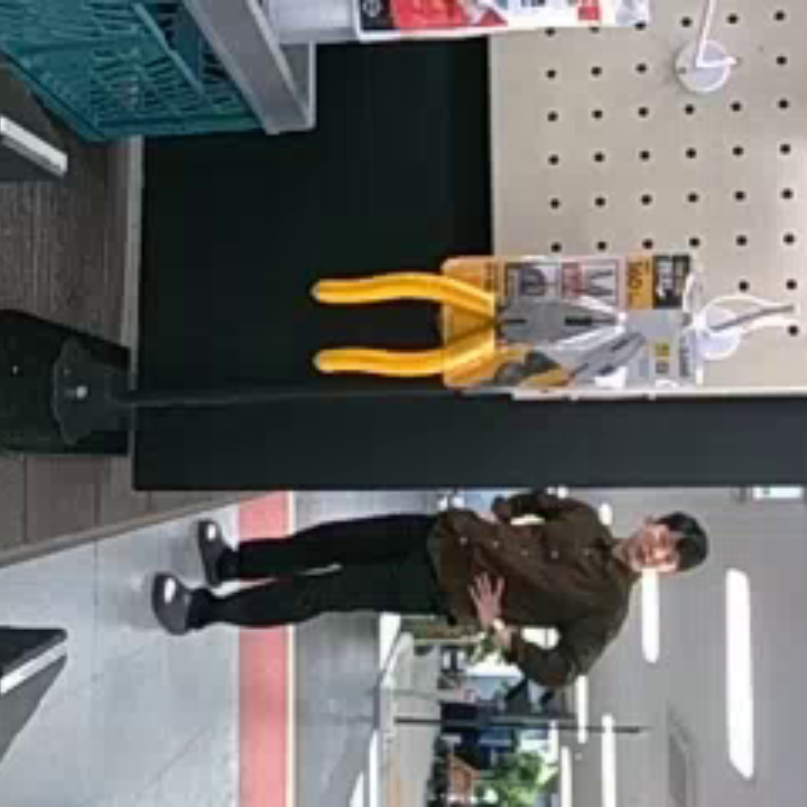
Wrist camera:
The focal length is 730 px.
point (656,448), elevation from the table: 380 mm
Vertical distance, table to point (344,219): 162 mm
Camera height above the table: 259 mm
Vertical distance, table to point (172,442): 30 mm
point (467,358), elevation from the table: 252 mm
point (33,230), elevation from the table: 0 mm
